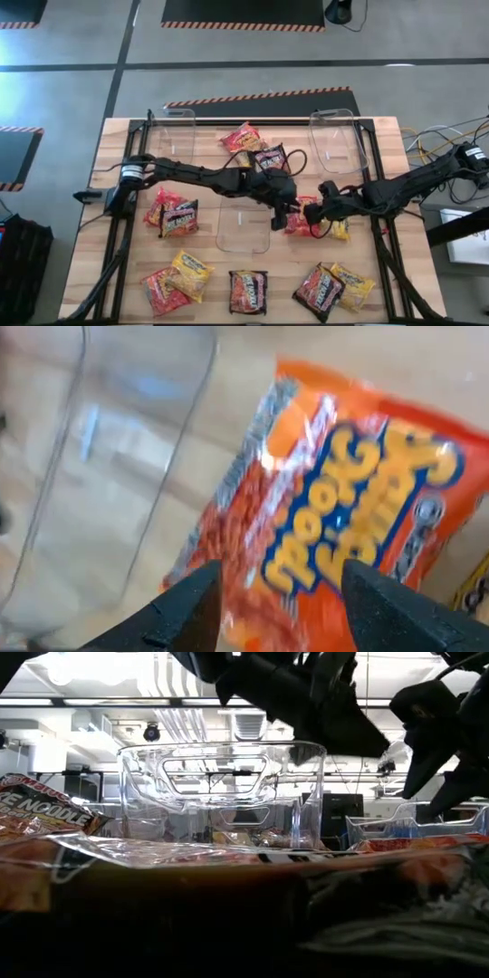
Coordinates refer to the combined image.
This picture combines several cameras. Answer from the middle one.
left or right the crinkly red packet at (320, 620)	right
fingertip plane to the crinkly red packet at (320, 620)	2.4 cm
